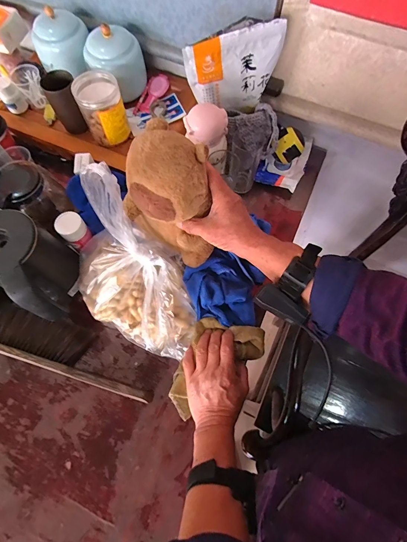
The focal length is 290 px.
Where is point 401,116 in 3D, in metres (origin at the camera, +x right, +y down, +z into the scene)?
(0.374, -0.291, 0.540)

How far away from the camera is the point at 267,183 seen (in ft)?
2.067

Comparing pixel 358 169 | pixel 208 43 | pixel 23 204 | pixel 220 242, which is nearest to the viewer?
pixel 220 242

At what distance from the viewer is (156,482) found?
449 millimetres

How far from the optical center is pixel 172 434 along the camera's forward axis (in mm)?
475

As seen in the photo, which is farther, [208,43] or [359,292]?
[208,43]

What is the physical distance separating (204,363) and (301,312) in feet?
0.590

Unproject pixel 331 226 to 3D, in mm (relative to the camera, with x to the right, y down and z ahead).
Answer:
(396, -139, 885)

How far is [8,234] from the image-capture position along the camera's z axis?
0.425 meters

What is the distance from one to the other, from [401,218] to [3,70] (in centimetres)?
94.3

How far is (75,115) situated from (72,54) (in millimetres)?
149

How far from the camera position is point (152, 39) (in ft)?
2.011

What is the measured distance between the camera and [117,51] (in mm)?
572

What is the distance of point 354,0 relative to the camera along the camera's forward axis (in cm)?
43.4

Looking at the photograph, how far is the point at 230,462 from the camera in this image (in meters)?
0.391

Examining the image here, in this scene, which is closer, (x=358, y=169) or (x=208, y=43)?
(x=208, y=43)

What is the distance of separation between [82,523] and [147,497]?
0.104 metres

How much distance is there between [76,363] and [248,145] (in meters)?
0.533

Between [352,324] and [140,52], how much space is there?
2.190 ft

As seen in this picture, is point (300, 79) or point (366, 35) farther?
point (300, 79)

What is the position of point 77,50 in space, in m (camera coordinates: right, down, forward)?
(-0.271, -0.474, 0.616)

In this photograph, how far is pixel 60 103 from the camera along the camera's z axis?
1.871ft

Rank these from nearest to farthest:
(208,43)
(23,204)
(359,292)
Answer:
(359,292) < (208,43) < (23,204)
